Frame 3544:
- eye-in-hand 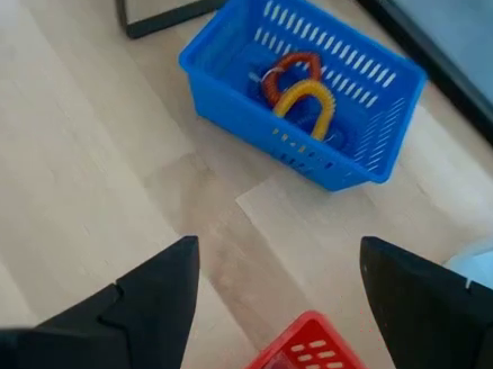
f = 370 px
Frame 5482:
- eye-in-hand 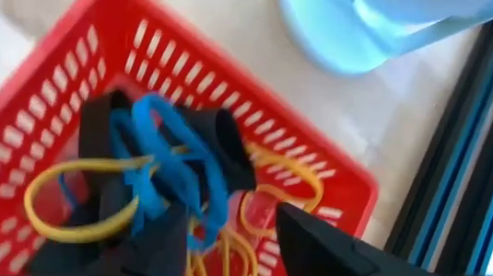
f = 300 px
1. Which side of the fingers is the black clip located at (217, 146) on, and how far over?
6 millimeters to the left.
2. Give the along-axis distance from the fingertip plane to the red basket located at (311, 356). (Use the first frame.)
67 millimeters.
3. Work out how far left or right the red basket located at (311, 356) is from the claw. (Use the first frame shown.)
24 millimeters to the right.
